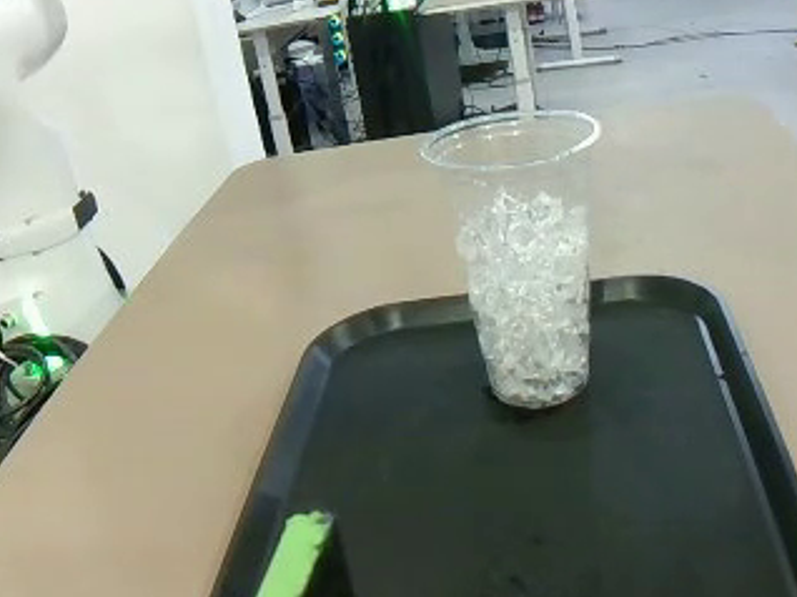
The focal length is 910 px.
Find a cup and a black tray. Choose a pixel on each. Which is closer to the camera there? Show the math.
Cup: pixel (510, 166), depth ≈ 42.5 cm
Black tray: pixel (595, 563), depth ≈ 36.2 cm
Comparison: 36.2 < 42.5
Answer: black tray
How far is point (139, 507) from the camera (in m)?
0.445
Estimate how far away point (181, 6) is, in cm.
182.3
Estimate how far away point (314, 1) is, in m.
3.101
